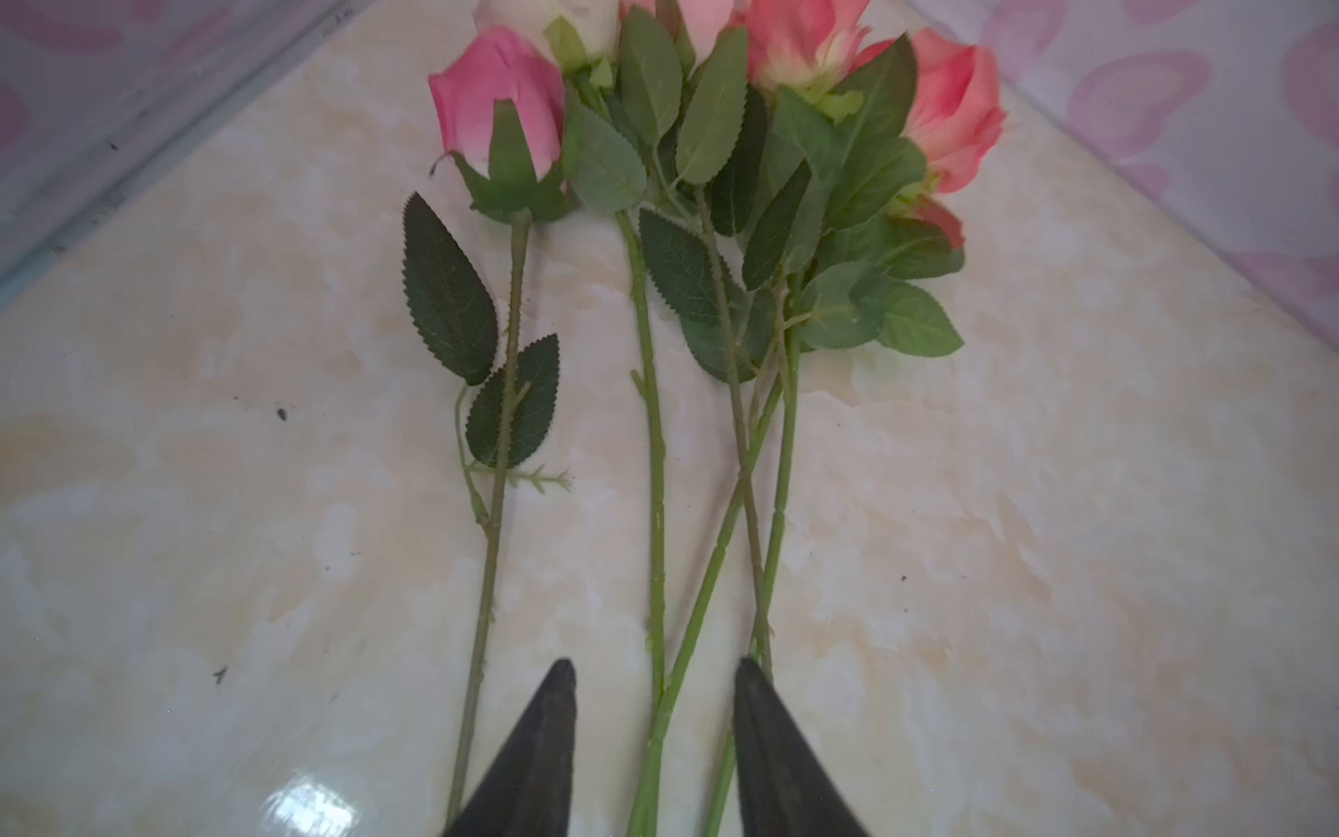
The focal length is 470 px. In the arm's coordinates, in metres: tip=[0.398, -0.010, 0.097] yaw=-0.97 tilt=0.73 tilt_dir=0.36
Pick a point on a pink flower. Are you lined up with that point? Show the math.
Pink flower: at (499, 71)
Going straight down, the gripper lands at: (598, 618)
Gap right in the image ≈ -0.045 m
Gap up in the image ≈ 0.184 m
Image right, in the arm's axes = (cos(yaw), sin(yaw)) = (cos(-0.97), sin(-0.97)) = (0.565, -0.825)
Image up, in the arm's axes = (-sin(yaw), cos(yaw)) = (0.825, 0.565)
Move = gap right × image right + gap up × image up = -0.045 × (0.565, -0.825) + 0.184 × (0.825, 0.565) = (0.126, 0.141) m
Goal = tip + move = (0.398, -0.010) + (0.126, 0.141) = (0.524, 0.131) m
Distance to move = √(0.126² + 0.141²) = 0.189 m
Lined up (within 0.02 m)? 0.189 ≥ 0.02, so no
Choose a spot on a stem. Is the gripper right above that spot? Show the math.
Stem: at (523, 219)
Going straight down, the gripper lands at: (598, 618)
Gap right in the image ≈ -0.035 m
Gap up in the image ≈ 0.143 m
Image right, in the arm's axes = (cos(yaw), sin(yaw)) = (cos(-0.97), sin(-0.97)) = (0.565, -0.825)
Image up, in the arm's axes = (-sin(yaw), cos(yaw)) = (0.825, 0.565)
Move = gap right × image right + gap up × image up = -0.035 × (0.565, -0.825) + 0.143 × (0.825, 0.565) = (0.098, 0.110) m
Goal = tip + move = (0.398, -0.010) + (0.098, 0.110) = (0.496, 0.100) m
Distance to move = √(0.098² + 0.110²) = 0.147 m
Lined up (within 0.02 m)? 0.147 ≥ 0.02, so no
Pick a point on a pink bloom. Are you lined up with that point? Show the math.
Pink bloom: at (806, 36)
Going straight down, the gripper lands at: (598, 618)
Gap right in the image ≈ 0.085 m
Gap up in the image ≈ 0.234 m
Image right, in the arm's axes = (cos(yaw), sin(yaw)) = (cos(-0.97), sin(-0.97)) = (0.565, -0.825)
Image up, in the arm's axes = (-sin(yaw), cos(yaw)) = (0.825, 0.565)
Move = gap right × image right + gap up × image up = 0.085 × (0.565, -0.825) + 0.234 × (0.825, 0.565) = (0.241, 0.062) m
Goal = tip + move = (0.398, -0.010) + (0.241, 0.062) = (0.639, 0.052) m
Distance to move = √(0.241² + 0.062²) = 0.249 m
Lined up (within 0.02 m)? 0.249 ≥ 0.02, so no
